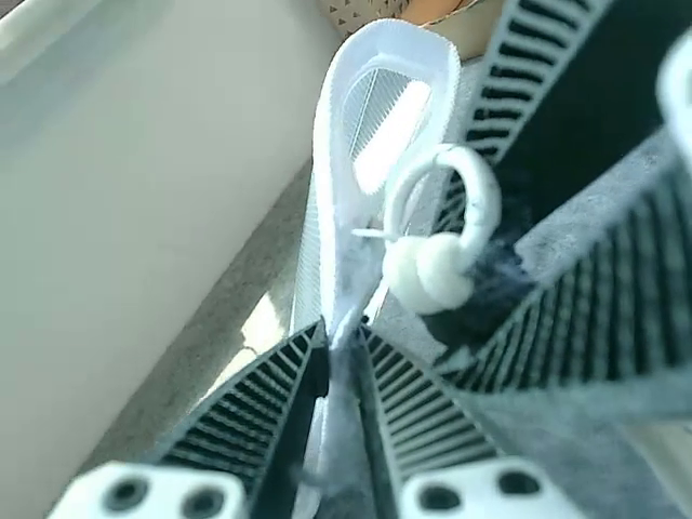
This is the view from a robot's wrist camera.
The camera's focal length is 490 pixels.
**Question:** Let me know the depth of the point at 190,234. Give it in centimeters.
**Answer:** 48.9 centimeters

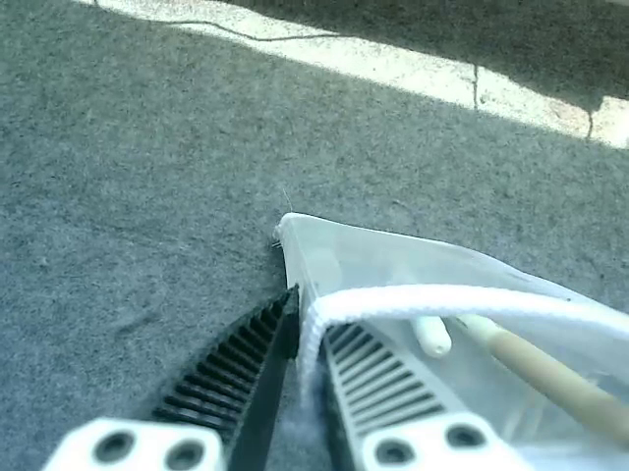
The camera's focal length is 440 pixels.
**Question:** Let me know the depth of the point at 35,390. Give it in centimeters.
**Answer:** 27.9 centimeters

